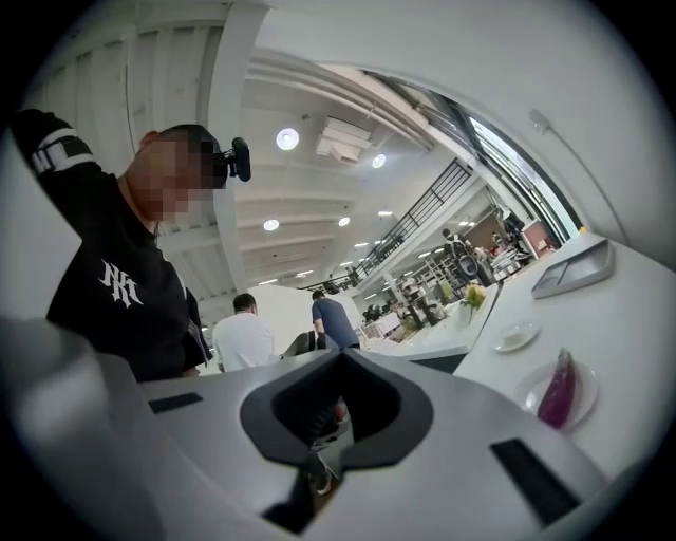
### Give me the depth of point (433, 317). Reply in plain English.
Along the camera's viewing axis, point (433, 317) is 0.90 m out.

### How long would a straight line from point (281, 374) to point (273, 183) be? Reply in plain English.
Taking depth into account, point (281, 374) and point (273, 183) are 5.10 m apart.

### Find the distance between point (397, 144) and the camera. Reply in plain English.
Point (397, 144) lies at roughly 4.40 m from the camera.

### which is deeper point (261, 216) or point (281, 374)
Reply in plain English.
Given point (261, 216) and point (281, 374), the farther one from the lens is point (261, 216).

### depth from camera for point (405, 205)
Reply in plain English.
From the viewpoint of this photo, point (405, 205) is 5.65 m away.

